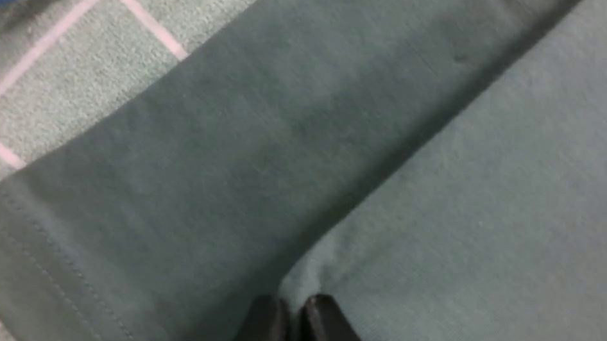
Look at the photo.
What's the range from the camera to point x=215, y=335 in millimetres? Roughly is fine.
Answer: I'd say 142 millimetres.
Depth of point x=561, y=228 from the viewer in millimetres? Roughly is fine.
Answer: Looks like 140 millimetres.
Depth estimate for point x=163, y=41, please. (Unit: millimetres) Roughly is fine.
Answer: Estimated at 140 millimetres.
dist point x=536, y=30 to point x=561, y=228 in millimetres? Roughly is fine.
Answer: I get 47 millimetres.
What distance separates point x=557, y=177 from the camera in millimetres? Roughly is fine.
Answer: Looks like 140 millimetres.
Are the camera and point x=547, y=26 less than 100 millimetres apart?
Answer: no
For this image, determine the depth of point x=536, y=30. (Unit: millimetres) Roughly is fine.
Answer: About 139 millimetres from the camera.
